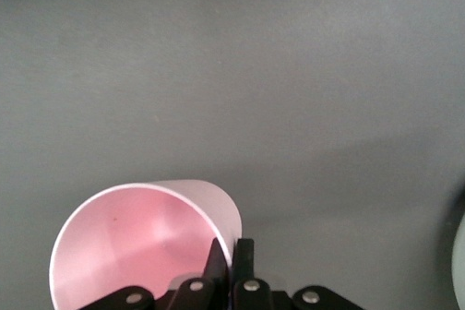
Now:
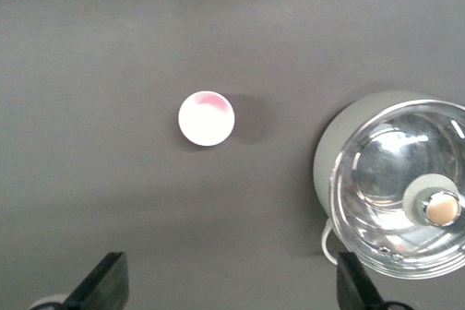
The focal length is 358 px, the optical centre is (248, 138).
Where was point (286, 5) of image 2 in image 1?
[387, 1]
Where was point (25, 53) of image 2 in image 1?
out of view
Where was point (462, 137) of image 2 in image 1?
out of view
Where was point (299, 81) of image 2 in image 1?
[415, 125]
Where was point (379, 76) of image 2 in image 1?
out of view
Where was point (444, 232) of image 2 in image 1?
out of view
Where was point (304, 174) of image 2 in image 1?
[429, 272]
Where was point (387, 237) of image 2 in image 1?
out of view
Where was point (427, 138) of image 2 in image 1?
out of view
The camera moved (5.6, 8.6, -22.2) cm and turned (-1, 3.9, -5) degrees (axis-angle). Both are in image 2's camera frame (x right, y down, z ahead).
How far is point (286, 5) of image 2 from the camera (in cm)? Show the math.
Match in image 1: (387, 1)
Lens distortion: small
Corrected for the turn = (387, 1) rotated by (1, -3.9, 5) degrees = (372, 9)
Disparity in x = 372 − 286 = 86 px
Pixels from centre = 372 − 248 = 124 px
Depth = (focal length × move right − pixels from centre × move ahead) ÷ disparity = (358 × 5.6 − 124 × (-22.2)) ÷ 86 = (2004.8 − (-2752.8)) ÷ 86 = 4757.6 ÷ 86 = 55.3 cm
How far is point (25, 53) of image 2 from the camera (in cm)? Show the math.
Match in image 1: out of view, so can't triangulate
Depth ≈ 56.3 cm
